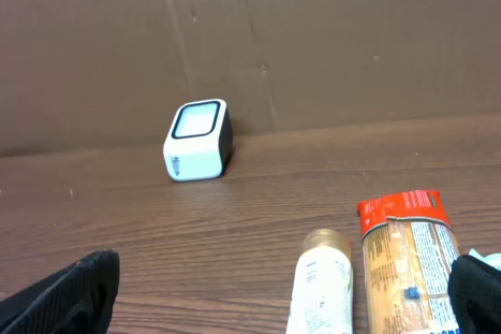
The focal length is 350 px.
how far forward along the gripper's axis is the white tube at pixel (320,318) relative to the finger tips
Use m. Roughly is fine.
0.09 metres
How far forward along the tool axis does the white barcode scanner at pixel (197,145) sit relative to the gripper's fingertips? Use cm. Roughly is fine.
40 centimetres
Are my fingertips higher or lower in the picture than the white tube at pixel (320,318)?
higher
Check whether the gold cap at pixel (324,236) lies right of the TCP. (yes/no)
yes
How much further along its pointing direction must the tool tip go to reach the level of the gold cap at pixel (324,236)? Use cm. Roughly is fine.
17 centimetres
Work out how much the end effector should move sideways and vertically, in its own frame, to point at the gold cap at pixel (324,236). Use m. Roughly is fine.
0.03 metres to the right and 0.13 metres down
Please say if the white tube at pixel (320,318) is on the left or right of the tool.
right
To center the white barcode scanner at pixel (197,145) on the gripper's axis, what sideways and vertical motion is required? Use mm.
133 millimetres to the left and 149 millimetres down
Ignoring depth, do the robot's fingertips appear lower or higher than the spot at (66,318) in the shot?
higher
